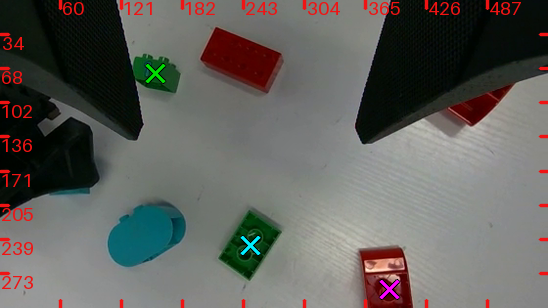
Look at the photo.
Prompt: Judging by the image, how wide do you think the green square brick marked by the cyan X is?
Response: Approximately 3.2 centimeters.

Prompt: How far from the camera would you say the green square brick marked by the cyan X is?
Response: The green square brick marked by the cyan X sits about 31.0 centimeters away.

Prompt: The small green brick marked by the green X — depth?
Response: That's 32.3 centimeters.

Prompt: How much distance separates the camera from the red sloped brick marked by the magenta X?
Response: I'd estimate 28.6 centimeters.

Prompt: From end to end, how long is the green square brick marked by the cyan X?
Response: 4.8 centimeters.

